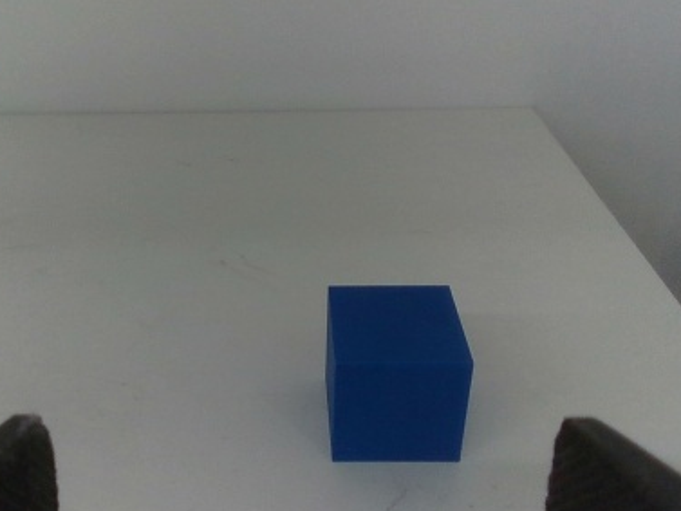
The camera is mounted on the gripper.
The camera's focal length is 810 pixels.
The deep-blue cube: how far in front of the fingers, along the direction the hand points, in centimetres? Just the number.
16.3

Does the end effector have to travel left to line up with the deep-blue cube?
no

